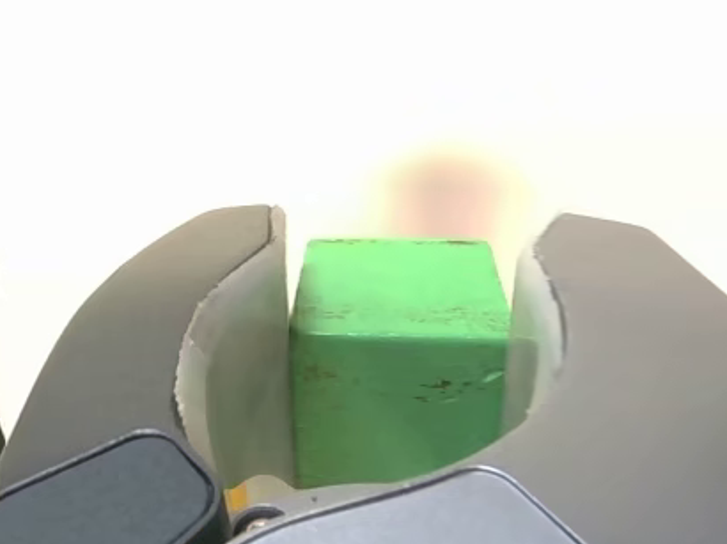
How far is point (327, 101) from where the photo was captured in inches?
11.52

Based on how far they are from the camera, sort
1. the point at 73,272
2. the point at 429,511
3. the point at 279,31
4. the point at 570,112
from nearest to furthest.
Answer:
1. the point at 429,511
2. the point at 279,31
3. the point at 570,112
4. the point at 73,272

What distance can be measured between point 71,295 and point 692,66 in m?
0.29

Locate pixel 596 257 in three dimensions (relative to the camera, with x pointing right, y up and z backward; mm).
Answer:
(29, 2, -90)

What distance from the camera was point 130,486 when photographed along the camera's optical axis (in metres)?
0.07

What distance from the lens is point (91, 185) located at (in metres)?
0.30

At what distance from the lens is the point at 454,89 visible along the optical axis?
0.964ft

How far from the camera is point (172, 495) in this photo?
66 mm

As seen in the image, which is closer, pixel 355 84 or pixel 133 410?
pixel 133 410

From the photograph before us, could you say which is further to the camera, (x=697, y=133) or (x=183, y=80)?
(x=697, y=133)

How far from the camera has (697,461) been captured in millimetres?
64

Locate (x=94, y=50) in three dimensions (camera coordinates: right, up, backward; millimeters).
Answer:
(-112, 92, -277)

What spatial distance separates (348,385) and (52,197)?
23.7 cm

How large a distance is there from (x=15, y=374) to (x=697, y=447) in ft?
1.16

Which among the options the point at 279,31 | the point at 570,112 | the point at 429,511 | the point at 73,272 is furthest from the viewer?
the point at 73,272

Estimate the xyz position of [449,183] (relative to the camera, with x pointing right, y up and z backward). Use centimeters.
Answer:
(3.7, 3.9, -31.2)

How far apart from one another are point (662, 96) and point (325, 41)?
0.462ft

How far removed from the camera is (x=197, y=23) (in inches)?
10.85

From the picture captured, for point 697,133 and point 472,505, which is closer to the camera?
point 472,505

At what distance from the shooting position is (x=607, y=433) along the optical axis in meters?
0.07

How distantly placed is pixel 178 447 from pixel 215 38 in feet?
0.79

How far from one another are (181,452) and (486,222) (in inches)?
10.44

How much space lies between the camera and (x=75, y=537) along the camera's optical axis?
62mm
